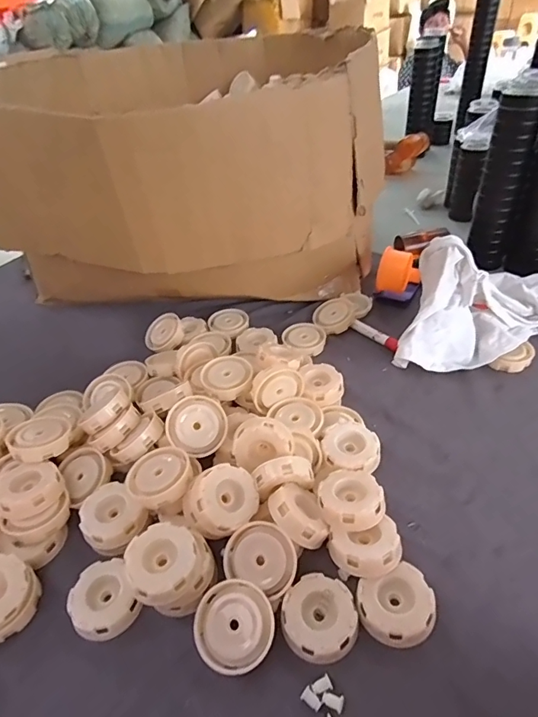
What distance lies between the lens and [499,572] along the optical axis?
1.348ft

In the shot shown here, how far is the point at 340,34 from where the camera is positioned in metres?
0.832

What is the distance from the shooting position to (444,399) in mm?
576

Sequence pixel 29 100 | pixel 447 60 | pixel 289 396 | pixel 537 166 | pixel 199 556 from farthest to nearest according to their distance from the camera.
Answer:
1. pixel 447 60
2. pixel 29 100
3. pixel 537 166
4. pixel 289 396
5. pixel 199 556

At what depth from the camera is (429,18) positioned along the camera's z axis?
2258 millimetres

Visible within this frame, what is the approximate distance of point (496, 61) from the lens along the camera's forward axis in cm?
188.1

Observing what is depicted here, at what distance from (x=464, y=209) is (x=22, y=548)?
0.989 meters

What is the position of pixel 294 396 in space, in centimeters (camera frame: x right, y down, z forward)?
(3.2, 4.7, 54.9)

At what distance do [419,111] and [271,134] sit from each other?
927 mm

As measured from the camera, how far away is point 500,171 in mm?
721

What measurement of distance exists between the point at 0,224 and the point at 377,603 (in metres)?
0.741

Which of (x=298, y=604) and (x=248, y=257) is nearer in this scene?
(x=298, y=604)

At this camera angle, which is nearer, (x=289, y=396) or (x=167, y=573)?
(x=167, y=573)

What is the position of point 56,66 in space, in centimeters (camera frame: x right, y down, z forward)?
(-43.7, -60.1, 90.0)

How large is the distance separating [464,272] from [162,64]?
0.877 meters

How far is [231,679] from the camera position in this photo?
0.365 m

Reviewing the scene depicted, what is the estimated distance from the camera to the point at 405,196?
1115mm

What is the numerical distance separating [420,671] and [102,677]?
0.273m

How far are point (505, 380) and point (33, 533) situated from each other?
0.602 m

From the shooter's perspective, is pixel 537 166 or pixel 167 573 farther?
pixel 537 166

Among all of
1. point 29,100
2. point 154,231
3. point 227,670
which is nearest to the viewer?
point 227,670

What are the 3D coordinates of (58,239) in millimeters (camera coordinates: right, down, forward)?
(-328, -185, 681)

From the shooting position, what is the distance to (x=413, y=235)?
0.854 m
